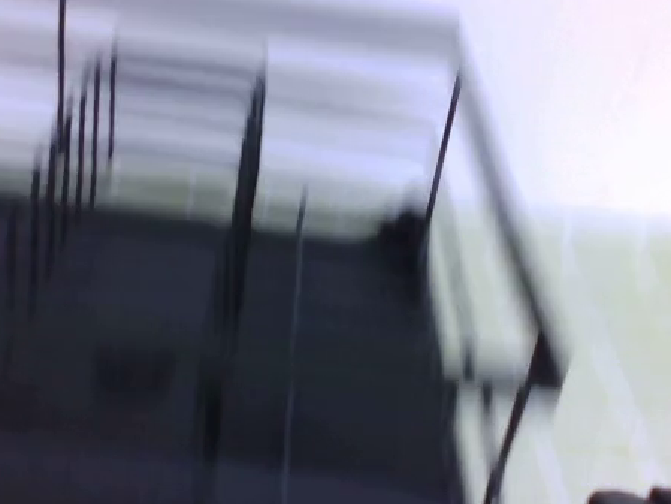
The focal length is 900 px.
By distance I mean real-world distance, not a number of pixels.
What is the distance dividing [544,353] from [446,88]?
380mm

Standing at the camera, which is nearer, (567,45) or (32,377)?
(32,377)

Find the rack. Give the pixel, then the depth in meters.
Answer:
(144,383), 0.451 meters

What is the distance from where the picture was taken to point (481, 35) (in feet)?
2.060

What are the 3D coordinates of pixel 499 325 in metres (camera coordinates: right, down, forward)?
(0.107, 0.048, 0.596)

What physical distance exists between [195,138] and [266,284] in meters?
0.152

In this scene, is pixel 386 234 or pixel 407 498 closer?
pixel 407 498

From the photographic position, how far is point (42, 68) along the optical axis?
61.8cm

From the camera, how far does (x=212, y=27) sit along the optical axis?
61.1 cm

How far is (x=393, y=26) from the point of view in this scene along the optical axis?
61.9cm

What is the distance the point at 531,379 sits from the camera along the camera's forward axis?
0.909 feet

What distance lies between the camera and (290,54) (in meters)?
0.625

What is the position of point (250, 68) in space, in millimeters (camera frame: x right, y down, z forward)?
(-59, -127, 627)

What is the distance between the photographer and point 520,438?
49.4cm

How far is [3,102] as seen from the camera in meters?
0.627

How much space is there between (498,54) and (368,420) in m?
0.302

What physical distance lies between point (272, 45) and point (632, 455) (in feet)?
1.136
